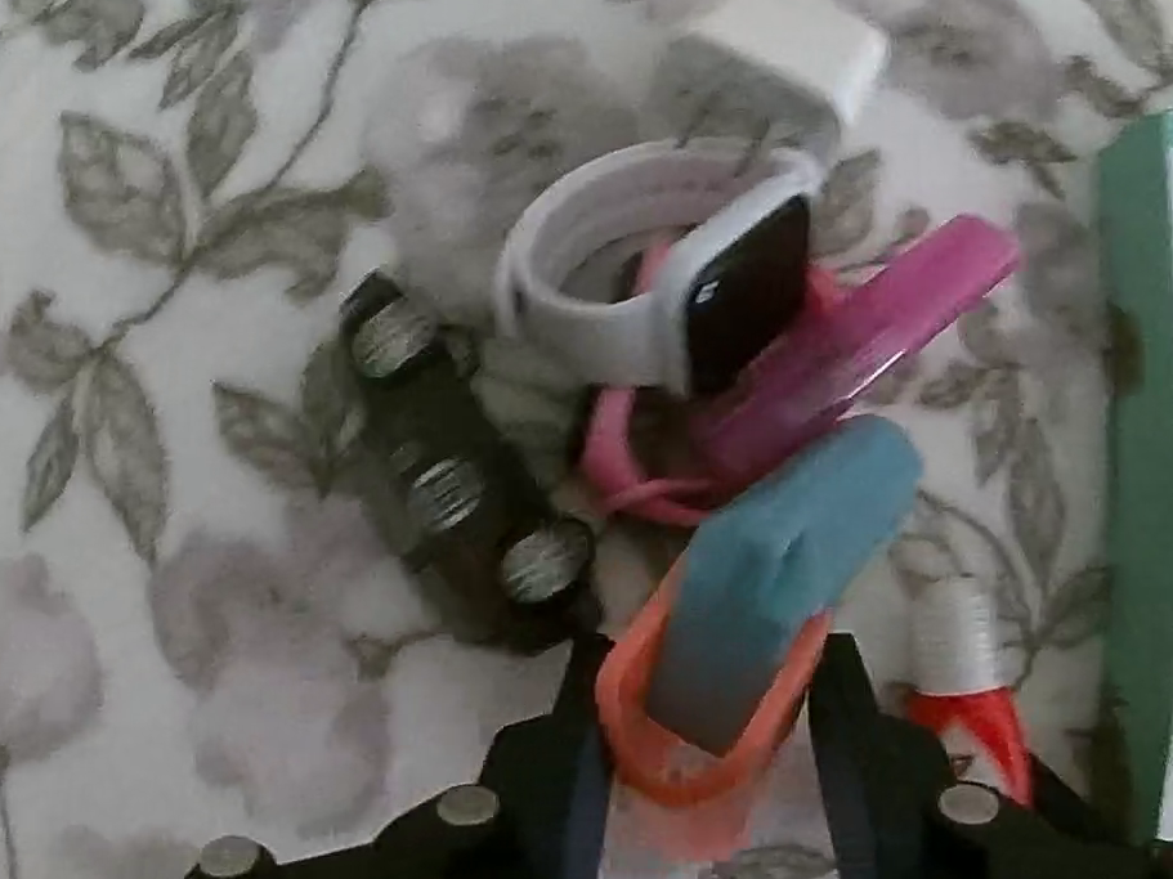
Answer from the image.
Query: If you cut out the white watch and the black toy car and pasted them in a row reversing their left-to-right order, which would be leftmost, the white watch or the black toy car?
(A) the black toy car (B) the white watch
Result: B
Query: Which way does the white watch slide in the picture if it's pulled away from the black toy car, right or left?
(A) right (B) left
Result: A
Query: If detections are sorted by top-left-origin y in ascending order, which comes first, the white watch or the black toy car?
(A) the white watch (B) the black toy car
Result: A
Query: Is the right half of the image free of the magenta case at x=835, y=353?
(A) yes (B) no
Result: B
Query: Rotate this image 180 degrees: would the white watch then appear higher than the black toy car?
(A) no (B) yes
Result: A
